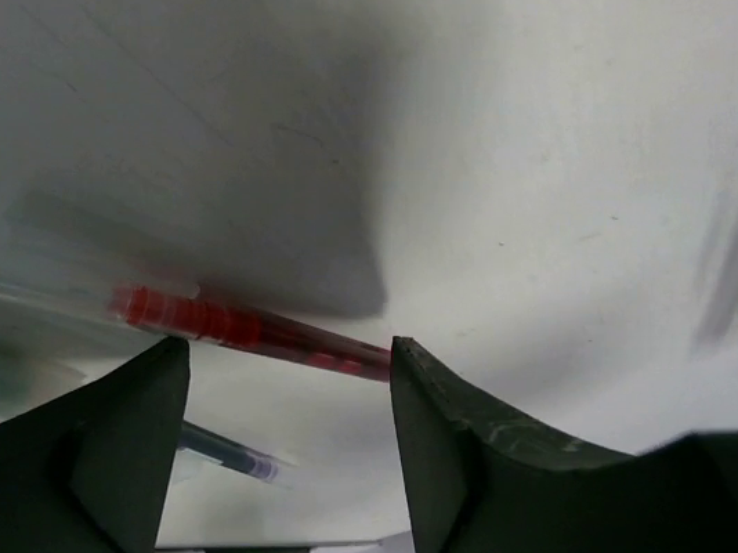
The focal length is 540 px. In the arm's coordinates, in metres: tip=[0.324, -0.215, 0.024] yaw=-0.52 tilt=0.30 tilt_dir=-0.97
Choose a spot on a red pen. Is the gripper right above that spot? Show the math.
Red pen: pixel (249, 329)
Where the gripper would land: (286, 345)
Gap right in the image ~ -0.009 m
Gap up in the image ~ 0.012 m
Image right, in the arm's axes = (cos(yaw), sin(yaw)) = (cos(-0.52), sin(-0.52)) = (0.868, -0.497)
Image up, in the arm's axes = (-sin(yaw), cos(yaw)) = (0.497, 0.868)
Move = gap right * image right + gap up * image up = -0.009 * (0.868, -0.497) + 0.012 * (0.497, 0.868) = (-0.002, 0.015) m
Target = tip + move = (0.324, -0.215) + (-0.002, 0.015) = (0.322, -0.200) m
Distance to move = sqrt((-0.002)**2 + 0.015**2) = 0.015 m
Lined up (within 0.02 m)? 0.015 < 0.02, so yes
